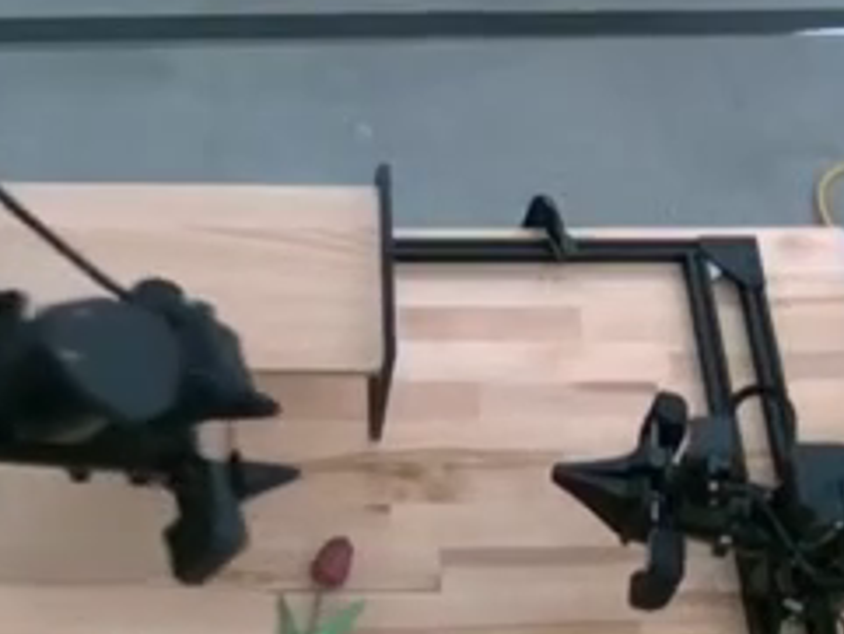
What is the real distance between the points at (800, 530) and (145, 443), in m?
0.508
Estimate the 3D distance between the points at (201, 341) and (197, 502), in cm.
8.7
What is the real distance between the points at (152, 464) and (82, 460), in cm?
4.3
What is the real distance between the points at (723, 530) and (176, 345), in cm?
49.7
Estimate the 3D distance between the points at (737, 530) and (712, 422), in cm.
9.0
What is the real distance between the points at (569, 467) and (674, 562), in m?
0.120
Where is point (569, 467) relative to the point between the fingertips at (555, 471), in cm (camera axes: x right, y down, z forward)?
1.0, -0.3, -0.5
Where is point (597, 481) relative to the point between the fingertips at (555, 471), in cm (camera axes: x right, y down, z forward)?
2.9, 0.7, -1.8
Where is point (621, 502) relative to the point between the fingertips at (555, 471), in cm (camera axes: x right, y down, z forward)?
4.9, 2.4, -1.6
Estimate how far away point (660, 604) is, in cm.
83.9
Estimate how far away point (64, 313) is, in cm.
52.0
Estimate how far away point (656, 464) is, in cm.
88.7
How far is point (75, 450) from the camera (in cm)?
59.8
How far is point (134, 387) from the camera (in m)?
0.528
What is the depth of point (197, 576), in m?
0.614
